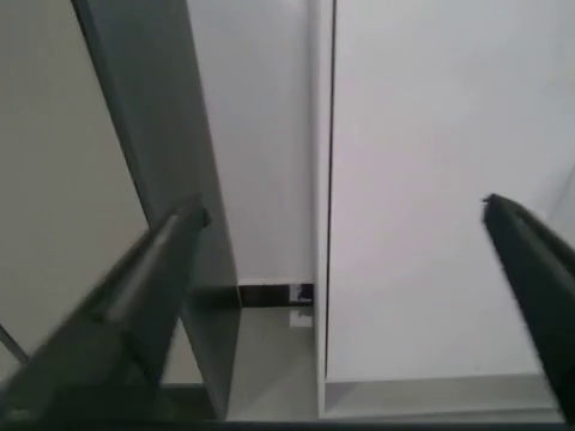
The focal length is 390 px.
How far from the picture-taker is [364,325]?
0.543 meters

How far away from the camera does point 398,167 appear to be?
37.6 centimetres

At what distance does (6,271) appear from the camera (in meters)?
0.479

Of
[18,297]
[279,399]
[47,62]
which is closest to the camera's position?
[47,62]

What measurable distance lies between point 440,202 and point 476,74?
5.25 inches

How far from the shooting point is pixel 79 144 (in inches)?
14.78

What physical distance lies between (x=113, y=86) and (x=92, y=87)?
1.6cm

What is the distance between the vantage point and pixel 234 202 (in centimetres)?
74.6

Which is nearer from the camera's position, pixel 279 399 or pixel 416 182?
pixel 416 182

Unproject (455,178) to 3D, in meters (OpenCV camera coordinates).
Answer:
(0.170, -0.037, 0.383)

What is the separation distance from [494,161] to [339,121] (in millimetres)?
159

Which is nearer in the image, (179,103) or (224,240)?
(179,103)

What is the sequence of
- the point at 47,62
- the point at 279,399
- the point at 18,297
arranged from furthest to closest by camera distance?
the point at 279,399 → the point at 18,297 → the point at 47,62

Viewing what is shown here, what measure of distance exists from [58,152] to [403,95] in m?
0.321

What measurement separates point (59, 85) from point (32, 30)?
0.141ft

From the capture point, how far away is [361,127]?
352mm

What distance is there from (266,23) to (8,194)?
0.385 m

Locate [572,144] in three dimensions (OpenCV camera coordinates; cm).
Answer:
(27.5, -6.9, 35.7)

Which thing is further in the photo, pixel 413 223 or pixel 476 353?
pixel 476 353

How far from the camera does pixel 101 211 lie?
0.420 m

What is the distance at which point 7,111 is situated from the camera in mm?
358

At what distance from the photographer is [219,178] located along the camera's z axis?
0.717 m

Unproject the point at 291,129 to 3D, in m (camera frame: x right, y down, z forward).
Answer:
(0.008, -0.141, 0.649)
